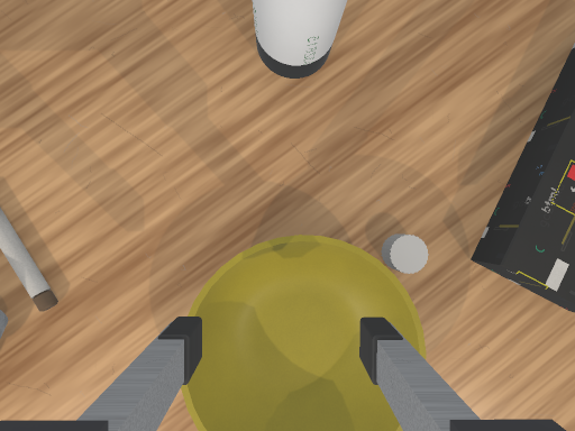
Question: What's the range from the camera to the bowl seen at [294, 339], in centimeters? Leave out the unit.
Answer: 17.2

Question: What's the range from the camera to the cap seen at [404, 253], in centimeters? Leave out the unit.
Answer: 16.6

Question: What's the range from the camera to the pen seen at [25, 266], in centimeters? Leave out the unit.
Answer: 16.3

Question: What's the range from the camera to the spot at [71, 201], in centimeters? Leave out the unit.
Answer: 17.2

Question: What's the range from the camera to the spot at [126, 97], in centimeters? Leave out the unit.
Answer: 17.5

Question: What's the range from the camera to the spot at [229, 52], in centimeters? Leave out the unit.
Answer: 17.8

